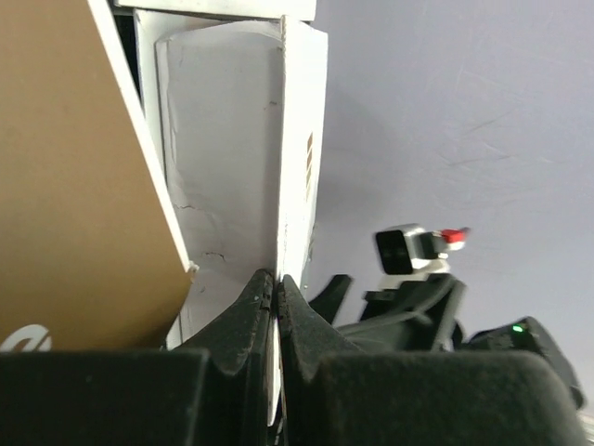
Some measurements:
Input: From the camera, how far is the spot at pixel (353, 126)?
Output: 50.0 centimeters
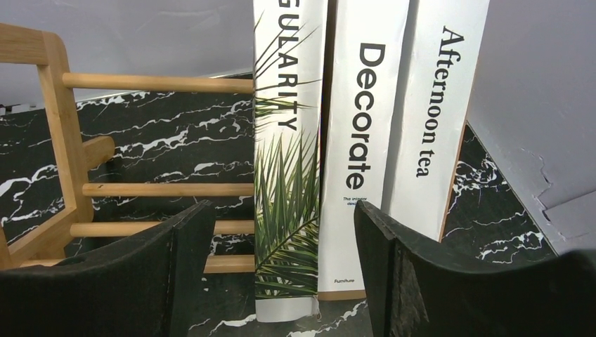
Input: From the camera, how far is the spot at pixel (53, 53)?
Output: 28.3 centimeters
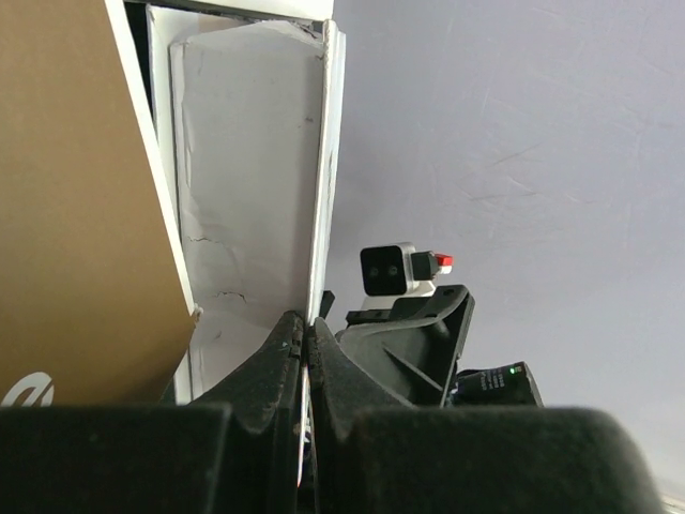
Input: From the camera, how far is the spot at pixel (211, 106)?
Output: 11.6 centimeters
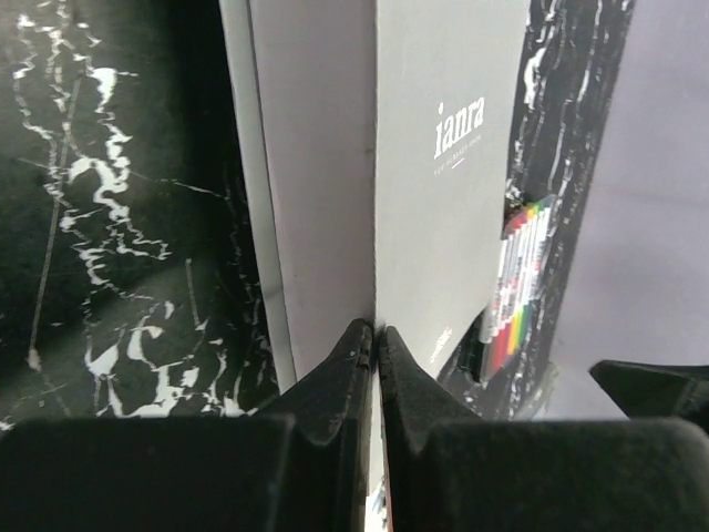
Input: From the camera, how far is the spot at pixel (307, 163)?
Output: 13.7 centimeters
